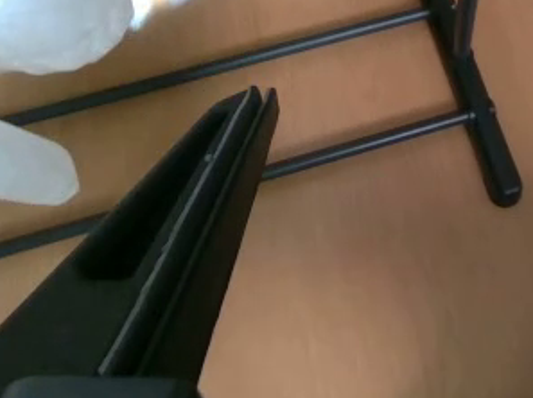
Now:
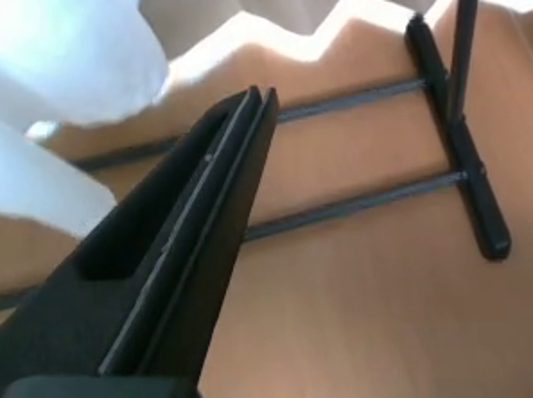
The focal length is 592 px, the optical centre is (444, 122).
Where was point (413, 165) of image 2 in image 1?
[417, 105]
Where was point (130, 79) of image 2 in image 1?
[85, 23]
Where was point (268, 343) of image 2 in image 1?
[267, 294]
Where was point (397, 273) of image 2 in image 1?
[401, 220]
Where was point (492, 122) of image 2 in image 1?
[502, 56]
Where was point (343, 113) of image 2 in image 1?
[340, 47]
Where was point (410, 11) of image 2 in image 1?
out of view
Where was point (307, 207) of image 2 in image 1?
[304, 150]
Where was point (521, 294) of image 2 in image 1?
[532, 243]
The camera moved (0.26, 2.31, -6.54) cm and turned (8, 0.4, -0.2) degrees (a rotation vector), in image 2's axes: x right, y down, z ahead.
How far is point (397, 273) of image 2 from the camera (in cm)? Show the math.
Same point in image 1: (401, 220)
Lens distortion: small
With the camera's turn undone = (401, 220) rotated by (-8, -0.4, 0.2) degrees = (395, 307)
Parallax in y = 307 − 273 = 34 px
Pixels from centre = 307 − 122 = 185 px
Depth = (focal length × move down − pixels from centre × move ahead) ÷ parallax = (592 × 2.31 − 185 × (-6.54)) ÷ 34 = (1367.52 − (-1209.9)) ÷ 34 = 2577.42 ÷ 34 = 75.8 cm
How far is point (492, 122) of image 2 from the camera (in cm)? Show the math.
Same point in image 1: (502, 56)
Lens distortion: small
With the camera's turn undone = (502, 56) rotated by (-8, -0.4, 0.2) degrees = (498, 139)
Parallax in y = 139 − 122 = 17 px
Pixels from centre = 139 − 122 = 17 px
Depth = (focal length × move down − pixels from centre × move ahead) ÷ parallax = (592 × 2.31 − 17 × (-6.54)) ÷ 17 = (1367.52 − (-111.18)) ÷ 17 = 1478.7 ÷ 17 = 87.0 cm
